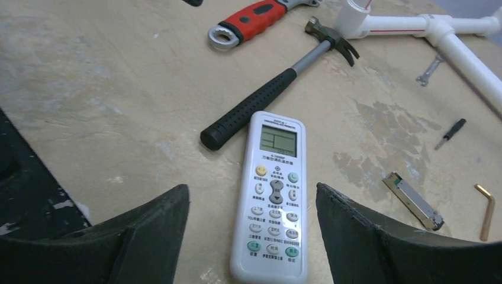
Where's the remote control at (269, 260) relative to the claw, left or right? Answer in a sentence. To line up with the remote control, the gripper must shift right.
Determine how far the end effector tips are from the red-handled wrench. Answer in m. Answer in a sentence. Right now, the red-handled wrench is 0.220 m from the gripper tips.
Is the target, the hammer, left or right of where the fingers are? Answer in a sentence. To reach the hammer, the hand has to go left.
Along the direction of approach, how far does the hammer lie ahead of the tips? Answer in m. Answer in a sentence. The fingertips would draw level with the hammer after a forward move of 0.062 m.
